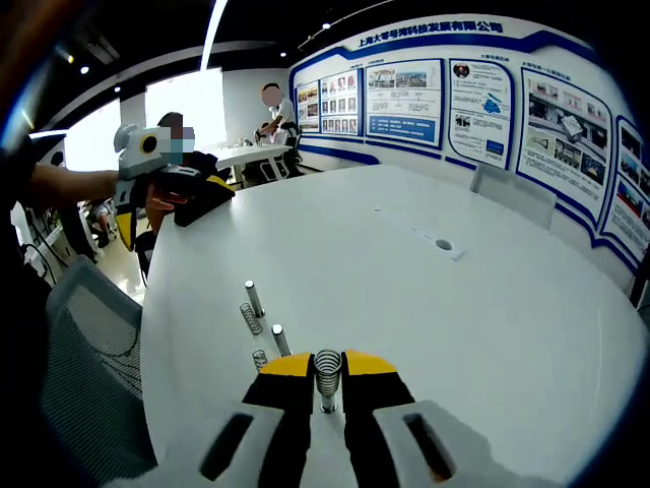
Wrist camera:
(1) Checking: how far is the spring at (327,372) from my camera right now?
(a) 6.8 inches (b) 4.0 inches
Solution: (b)
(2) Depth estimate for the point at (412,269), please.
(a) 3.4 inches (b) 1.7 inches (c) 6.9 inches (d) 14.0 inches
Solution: (d)
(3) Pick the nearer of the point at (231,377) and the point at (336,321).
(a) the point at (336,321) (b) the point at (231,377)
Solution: (b)
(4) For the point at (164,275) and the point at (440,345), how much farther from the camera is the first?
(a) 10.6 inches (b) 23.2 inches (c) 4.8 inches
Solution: (c)
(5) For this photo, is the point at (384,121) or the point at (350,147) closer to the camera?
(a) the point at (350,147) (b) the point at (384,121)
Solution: (b)
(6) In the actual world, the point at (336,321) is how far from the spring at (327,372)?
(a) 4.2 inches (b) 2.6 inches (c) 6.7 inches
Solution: (c)
